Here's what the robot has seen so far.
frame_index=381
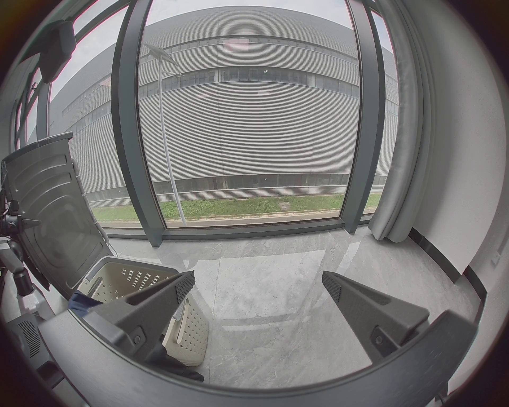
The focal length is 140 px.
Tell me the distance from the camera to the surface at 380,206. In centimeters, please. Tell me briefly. Estimated at 79.2 centimeters.
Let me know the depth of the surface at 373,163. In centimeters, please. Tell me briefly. 69.5 centimeters from the camera.
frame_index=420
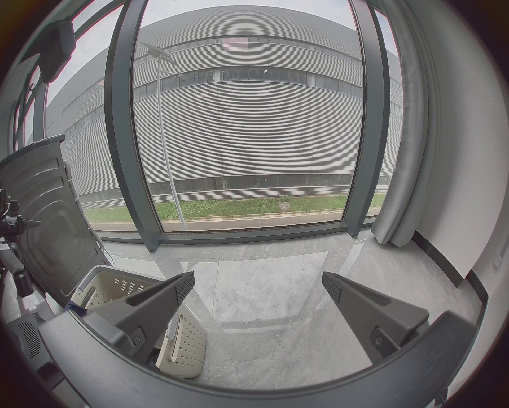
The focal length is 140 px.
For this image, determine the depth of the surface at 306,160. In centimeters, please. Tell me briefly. 79.1 centimeters.
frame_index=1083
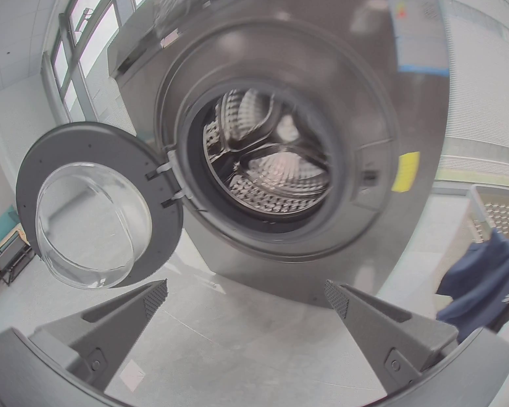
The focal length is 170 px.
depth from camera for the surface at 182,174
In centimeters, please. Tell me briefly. Maybe 37.0 centimeters.
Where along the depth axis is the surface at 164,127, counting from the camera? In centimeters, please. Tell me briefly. 30.5 centimeters, roughly.
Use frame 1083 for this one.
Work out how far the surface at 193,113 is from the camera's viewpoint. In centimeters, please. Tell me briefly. 25.7 centimeters, roughly.
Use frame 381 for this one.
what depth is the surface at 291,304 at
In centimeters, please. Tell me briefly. Maybe 53.8 centimeters.
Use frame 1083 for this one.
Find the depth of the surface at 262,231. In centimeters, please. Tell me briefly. Roughly 39.1 centimeters.
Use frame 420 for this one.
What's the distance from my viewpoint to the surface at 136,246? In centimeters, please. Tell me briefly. Looks like 83.7 centimeters.
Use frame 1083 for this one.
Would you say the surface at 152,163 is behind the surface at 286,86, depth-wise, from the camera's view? yes
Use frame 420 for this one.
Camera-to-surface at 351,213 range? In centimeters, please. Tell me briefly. Close to 91.0 centimeters.
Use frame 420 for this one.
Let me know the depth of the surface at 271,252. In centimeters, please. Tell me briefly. I'd estimate 84.2 centimeters.
